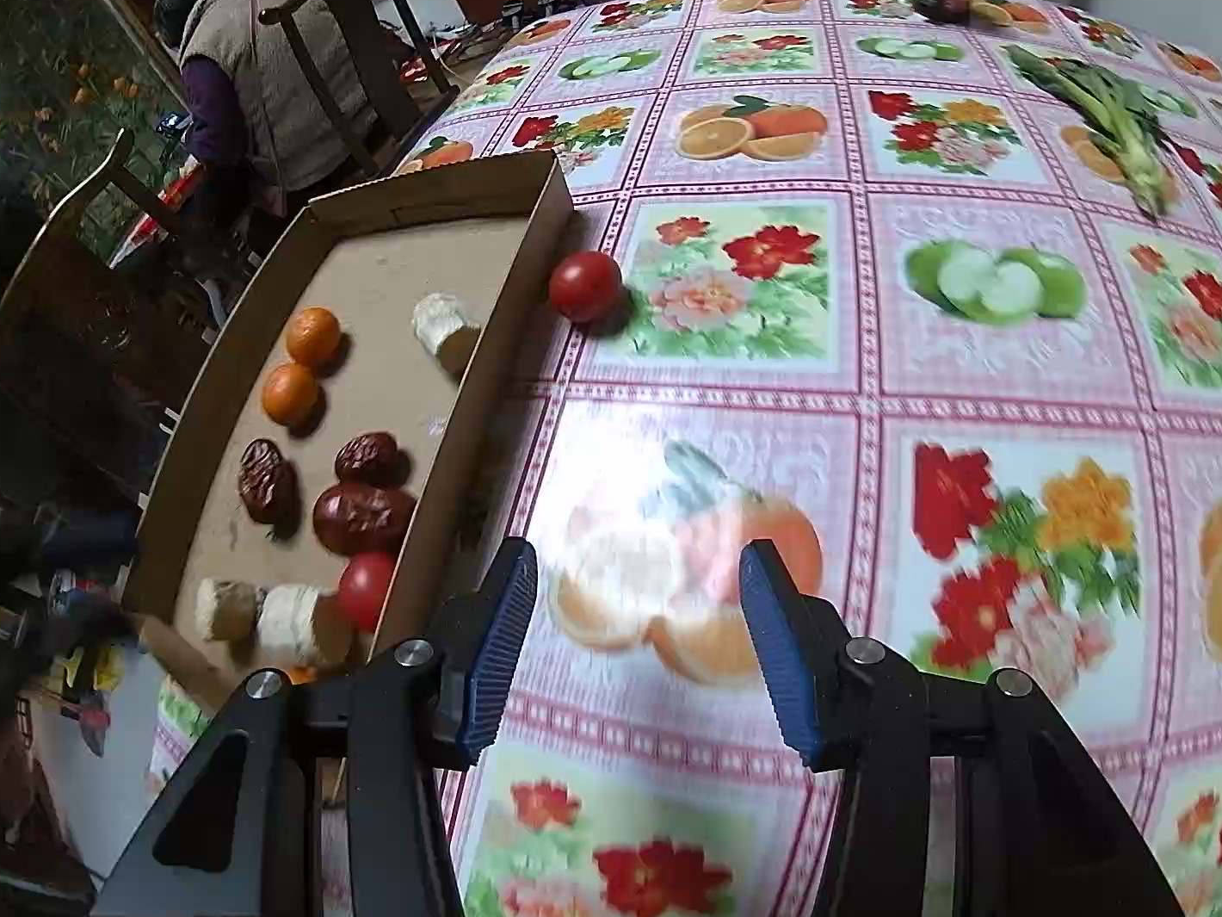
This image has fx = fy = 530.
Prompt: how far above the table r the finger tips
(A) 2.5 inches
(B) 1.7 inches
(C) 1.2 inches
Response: B

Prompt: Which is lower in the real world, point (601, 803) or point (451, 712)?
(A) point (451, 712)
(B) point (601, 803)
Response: B

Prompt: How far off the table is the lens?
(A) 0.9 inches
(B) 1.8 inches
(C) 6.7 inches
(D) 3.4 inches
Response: C

